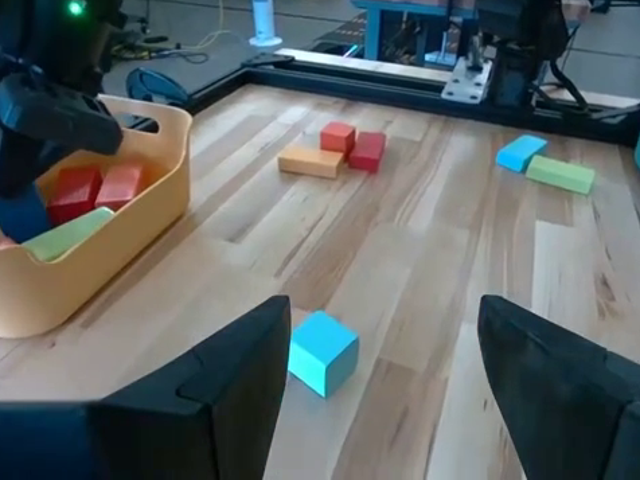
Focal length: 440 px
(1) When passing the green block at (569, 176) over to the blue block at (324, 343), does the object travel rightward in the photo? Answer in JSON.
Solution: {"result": "no"}
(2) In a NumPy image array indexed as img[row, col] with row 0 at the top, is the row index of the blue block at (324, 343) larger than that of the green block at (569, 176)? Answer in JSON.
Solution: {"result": "yes"}
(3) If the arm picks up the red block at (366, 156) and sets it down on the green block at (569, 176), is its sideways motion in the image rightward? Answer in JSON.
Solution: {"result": "yes"}
